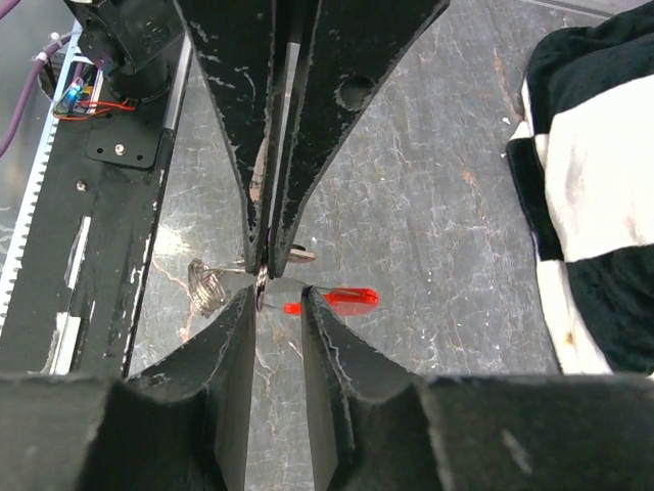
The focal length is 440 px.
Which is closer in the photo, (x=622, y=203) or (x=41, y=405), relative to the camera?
(x=41, y=405)

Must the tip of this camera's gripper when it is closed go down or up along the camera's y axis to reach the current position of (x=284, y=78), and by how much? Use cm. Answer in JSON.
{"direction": "up", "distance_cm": 5.5}

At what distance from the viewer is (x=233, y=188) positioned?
1.498ft

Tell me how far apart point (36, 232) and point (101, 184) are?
0.076 m

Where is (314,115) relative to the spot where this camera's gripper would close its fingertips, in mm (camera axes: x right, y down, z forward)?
(14, -47, -48)

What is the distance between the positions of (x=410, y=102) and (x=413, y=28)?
0.477 m

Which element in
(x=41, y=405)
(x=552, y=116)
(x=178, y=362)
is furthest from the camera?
(x=552, y=116)

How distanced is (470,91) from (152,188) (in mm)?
393

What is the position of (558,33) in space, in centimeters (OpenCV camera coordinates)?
(28.0, -25.9, 56.7)

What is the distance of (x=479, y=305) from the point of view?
0.493m

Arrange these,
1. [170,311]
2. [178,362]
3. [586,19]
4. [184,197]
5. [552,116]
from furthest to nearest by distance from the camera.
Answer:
[586,19] > [552,116] > [184,197] > [170,311] > [178,362]

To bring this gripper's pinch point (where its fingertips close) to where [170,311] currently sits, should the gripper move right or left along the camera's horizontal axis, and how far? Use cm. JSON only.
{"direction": "left", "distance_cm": 13.5}

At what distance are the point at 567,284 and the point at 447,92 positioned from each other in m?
0.259

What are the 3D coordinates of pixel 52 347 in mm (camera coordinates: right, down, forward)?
(-251, 93, 379)

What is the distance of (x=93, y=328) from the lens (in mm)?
392

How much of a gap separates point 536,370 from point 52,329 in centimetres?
49.0

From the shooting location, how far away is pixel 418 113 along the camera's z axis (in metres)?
0.531

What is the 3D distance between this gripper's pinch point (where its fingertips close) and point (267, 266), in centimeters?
1.1

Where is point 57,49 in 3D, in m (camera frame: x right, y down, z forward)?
(-0.287, -0.209, 0.442)

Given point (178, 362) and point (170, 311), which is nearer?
point (178, 362)

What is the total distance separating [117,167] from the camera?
429mm

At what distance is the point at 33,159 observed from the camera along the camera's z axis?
1.351 ft

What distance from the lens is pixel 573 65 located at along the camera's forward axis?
1.733 feet

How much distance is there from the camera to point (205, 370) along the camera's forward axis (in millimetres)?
78

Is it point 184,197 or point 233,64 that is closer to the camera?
point 233,64

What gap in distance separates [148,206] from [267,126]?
0.365 metres

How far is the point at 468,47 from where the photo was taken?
1.875ft
